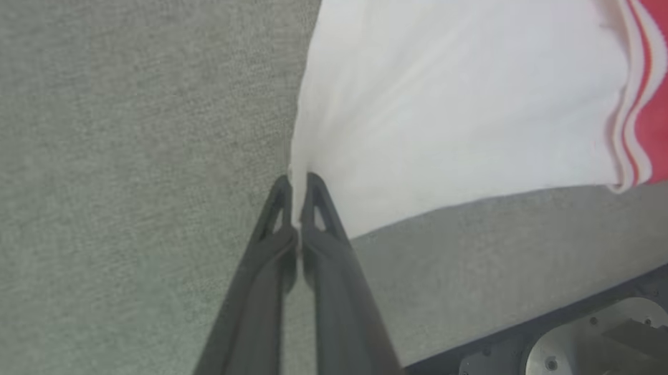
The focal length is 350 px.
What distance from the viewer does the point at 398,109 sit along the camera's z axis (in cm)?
14.0

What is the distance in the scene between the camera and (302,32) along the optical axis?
0.453 ft

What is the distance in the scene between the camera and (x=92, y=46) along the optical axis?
5.30 inches

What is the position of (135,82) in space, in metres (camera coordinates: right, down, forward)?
(-0.081, -0.043, 0.136)

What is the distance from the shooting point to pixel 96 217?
138mm

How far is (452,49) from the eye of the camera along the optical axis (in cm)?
14.0

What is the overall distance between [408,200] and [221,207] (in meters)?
0.076

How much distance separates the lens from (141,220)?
139 millimetres

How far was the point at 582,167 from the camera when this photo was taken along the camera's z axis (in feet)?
0.491

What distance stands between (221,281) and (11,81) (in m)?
0.122

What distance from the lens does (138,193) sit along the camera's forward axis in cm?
13.9

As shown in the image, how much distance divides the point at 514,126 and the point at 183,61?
138 mm

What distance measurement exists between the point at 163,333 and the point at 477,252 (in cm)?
13.4

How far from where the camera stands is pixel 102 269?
14.0 centimetres

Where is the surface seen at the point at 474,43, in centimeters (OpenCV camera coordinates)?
(5.7, -5.9, 14.1)

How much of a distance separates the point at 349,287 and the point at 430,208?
8.8 centimetres

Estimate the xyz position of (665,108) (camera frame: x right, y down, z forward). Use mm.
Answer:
(142, -34, 148)

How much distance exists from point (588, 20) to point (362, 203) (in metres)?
0.122
